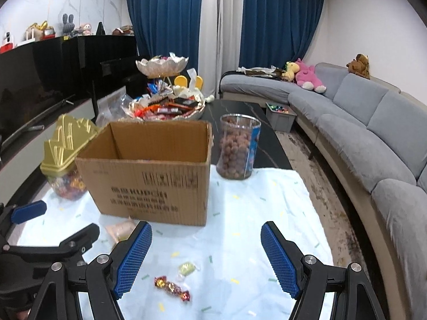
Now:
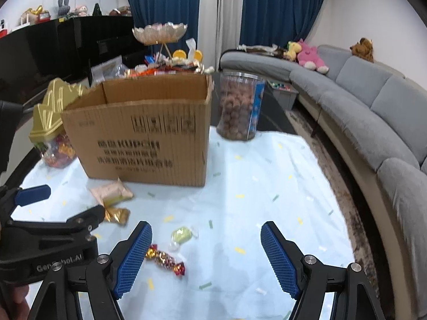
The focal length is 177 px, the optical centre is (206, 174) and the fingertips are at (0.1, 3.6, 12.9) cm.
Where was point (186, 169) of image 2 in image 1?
[190, 213]
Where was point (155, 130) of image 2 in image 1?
[163, 184]
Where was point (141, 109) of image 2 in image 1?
[151, 167]
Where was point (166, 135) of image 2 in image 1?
[172, 188]
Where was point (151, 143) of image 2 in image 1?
[160, 193]
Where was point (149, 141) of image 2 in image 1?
[158, 192]
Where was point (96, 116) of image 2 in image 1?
[110, 168]
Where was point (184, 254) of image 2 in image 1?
[189, 284]
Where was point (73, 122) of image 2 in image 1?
[87, 169]
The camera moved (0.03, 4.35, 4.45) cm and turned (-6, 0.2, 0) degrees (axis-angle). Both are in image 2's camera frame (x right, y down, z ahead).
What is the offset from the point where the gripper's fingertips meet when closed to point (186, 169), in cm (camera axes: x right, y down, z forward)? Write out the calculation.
In image 1: (190, 213)
Lens distortion: small
Corrected for the turn = (190, 213) rotated by (6, -0.2, 0) degrees = (190, 194)
Shift in y = 194 - 169 = 25 px
Pixels from centre = 194 - 174 = 20 px
Depth = (focal length · move down - pixels from centre · move ahead) / shift = (177 · 4.35 - 20 · 4.45) / 25 = (769.95 - 89) / 25 = 680.95 / 25 = 27.2 cm
Right of the camera = (x - centre x) · depth / focal length = (186 - 206) · 27.2 / 177 = -3.1 cm
Down from the camera = (y - centre y) · depth / focal length = (169 - 174) · 27.2 / 177 = -0.8 cm
From the fingertips = (right, down, depth) - fingertips = (-3.1, -0.8, 27.2) - (0.1, 3.6, 12.9) = (-3.2, -4.4, 14.3) cm
Between the fingers? no
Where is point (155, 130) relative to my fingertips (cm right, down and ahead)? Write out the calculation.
In image 1: (163, 184)
Lens distortion: too large to triangulate
Depth ≈ 21.3 cm
Right of the camera ≈ -6.4 cm
Down from the camera ≈ -5.6 cm
From the fingertips = (right, down, depth) - fingertips = (-6.4, -5.6, 21.3) - (0.1, 3.6, 12.9) = (-6.5, -9.2, 8.4) cm
Between the fingers? no
